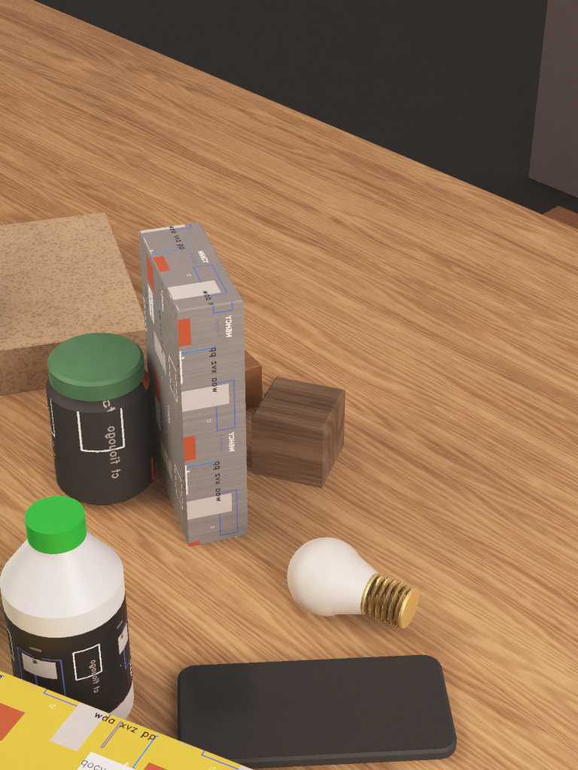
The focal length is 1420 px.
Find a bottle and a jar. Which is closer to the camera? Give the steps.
Bottle: pixel (68, 610), depth ≈ 71.2 cm
Jar: pixel (100, 418), depth ≈ 88.3 cm
Depths: 71.2 < 88.3
Closer to the camera: bottle
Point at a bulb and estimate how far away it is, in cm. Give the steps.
Pixel: (347, 584)
Endpoints: (287, 570), (418, 592)
Apparent span = √((418 - 287)² + (592 - 570)²) = 133 px
True span ≈ 7.7 cm
Depth = focal length × true span / apparent span = 1420 × 7.7 / 133 = 82.2 cm
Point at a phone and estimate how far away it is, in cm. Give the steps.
Pixel: (317, 711)
Endpoints: (177, 719), (449, 706)
Apparent span = √((449 - 177)² + (719 - 706)²) = 272 px
True span ≈ 14.8 cm
Depth = focal length × true span / apparent span = 1420 × 14.8 / 272 = 77.3 cm
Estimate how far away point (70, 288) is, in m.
1.08
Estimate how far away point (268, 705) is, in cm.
77.6
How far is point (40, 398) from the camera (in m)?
1.03
